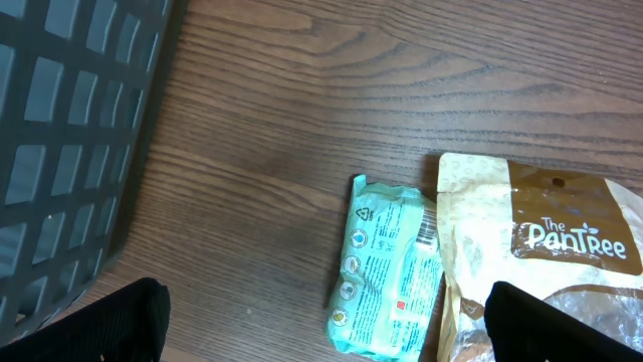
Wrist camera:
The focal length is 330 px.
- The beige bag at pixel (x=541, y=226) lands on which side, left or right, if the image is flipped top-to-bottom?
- right
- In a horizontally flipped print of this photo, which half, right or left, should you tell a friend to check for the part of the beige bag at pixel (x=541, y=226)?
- left
